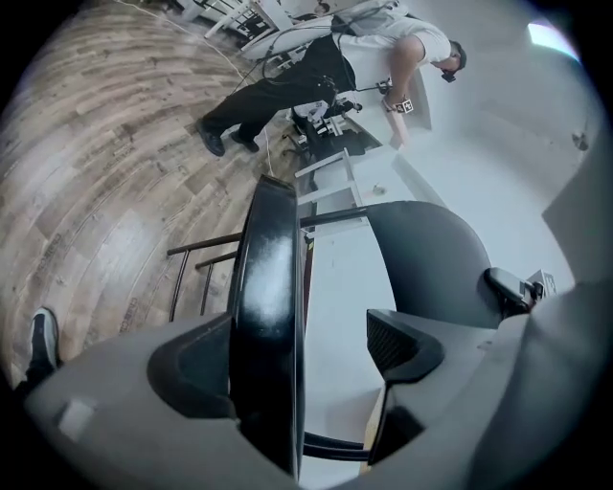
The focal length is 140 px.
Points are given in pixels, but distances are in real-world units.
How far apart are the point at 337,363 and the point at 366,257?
3.131 ft

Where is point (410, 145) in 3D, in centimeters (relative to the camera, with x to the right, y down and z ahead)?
(160.8, -151.0, 169.6)

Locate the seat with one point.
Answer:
(268, 286)

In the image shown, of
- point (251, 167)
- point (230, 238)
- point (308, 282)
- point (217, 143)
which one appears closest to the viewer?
point (230, 238)

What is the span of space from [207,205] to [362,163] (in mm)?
2217

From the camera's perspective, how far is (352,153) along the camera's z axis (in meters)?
1.953

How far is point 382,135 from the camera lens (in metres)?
2.497

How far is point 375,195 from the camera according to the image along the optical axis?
1.716 metres

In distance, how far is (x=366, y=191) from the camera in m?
1.837

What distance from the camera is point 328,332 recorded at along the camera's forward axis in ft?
3.608

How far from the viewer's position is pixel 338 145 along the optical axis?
1.898 metres

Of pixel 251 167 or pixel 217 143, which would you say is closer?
pixel 217 143

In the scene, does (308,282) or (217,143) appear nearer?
(217,143)

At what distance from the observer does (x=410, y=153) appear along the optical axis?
1680 millimetres

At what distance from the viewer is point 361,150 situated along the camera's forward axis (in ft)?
6.257

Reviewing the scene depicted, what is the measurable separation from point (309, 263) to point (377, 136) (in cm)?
315.6

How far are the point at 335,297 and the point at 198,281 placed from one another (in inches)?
42.16

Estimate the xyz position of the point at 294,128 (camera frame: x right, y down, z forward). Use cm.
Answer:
(-24.4, -237.1, 252.0)
